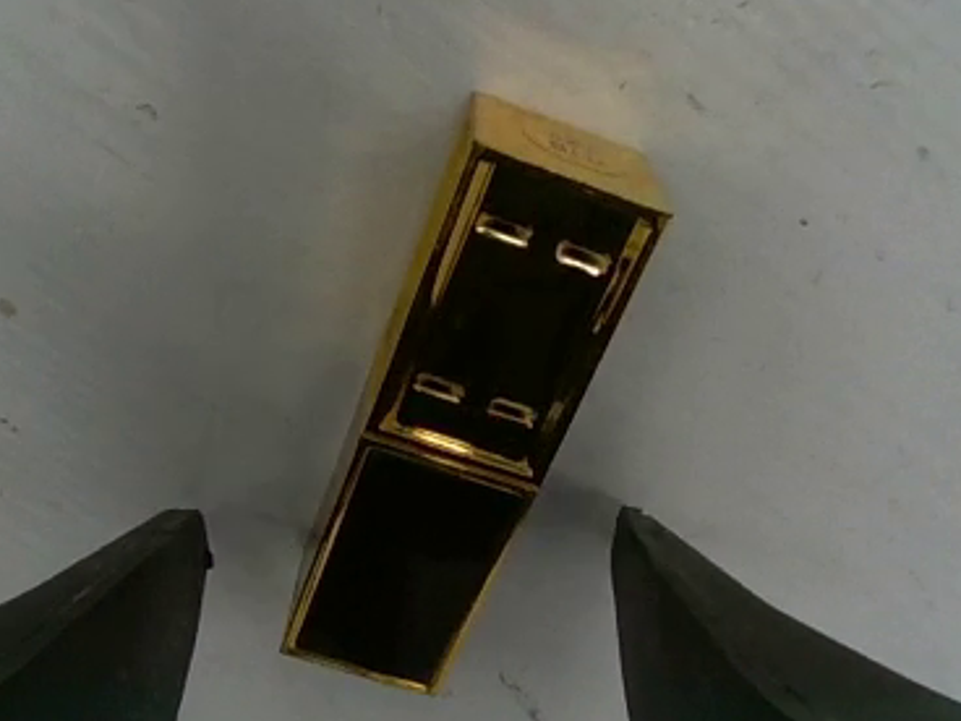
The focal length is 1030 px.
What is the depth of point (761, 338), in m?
0.14
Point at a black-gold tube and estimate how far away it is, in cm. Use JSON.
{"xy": [489, 338], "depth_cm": 11.6}
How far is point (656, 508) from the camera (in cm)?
15.1
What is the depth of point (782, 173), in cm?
12.5
